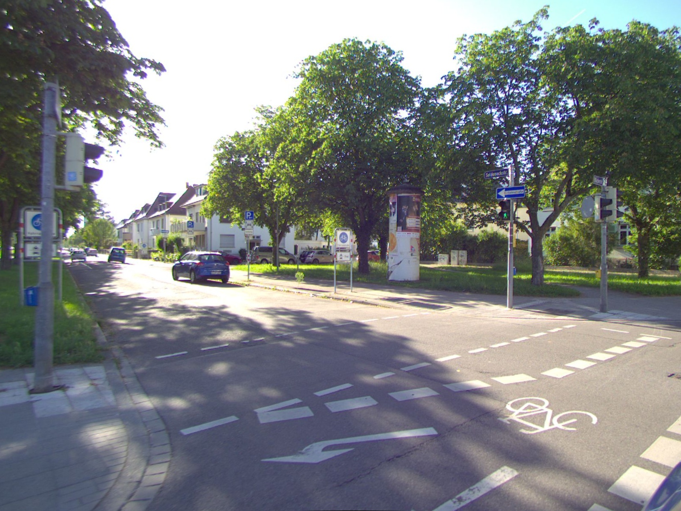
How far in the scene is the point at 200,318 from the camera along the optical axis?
9.51 meters

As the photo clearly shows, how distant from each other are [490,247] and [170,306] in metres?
32.8

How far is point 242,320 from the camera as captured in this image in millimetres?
9052

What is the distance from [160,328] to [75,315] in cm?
145

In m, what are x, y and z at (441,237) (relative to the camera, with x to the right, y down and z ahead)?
(10.36, -1.75, 43.07)

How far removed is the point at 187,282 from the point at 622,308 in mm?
16111

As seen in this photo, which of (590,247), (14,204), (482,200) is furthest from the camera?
(590,247)

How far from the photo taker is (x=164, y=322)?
9210 mm

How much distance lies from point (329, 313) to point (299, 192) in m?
12.5

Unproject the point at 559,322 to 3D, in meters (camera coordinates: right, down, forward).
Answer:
(4.60, 1.35, 8.74)

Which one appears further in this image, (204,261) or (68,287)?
(204,261)

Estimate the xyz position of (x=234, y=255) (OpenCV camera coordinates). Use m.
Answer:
(-11.12, 0.01, 44.70)

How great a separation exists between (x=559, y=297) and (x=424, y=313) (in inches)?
207

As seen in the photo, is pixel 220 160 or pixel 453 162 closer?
pixel 453 162

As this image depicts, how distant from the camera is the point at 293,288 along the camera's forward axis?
634 inches

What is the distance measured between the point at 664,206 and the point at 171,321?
22198mm

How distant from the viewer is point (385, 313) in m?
9.83

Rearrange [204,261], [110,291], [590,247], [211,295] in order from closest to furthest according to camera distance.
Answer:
[211,295]
[110,291]
[204,261]
[590,247]

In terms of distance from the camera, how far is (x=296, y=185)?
21.8 metres

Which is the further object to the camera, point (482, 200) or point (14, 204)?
point (14, 204)

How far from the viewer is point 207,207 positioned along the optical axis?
30519 mm

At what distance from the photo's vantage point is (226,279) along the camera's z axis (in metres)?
20.6

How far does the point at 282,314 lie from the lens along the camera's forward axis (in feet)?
31.8
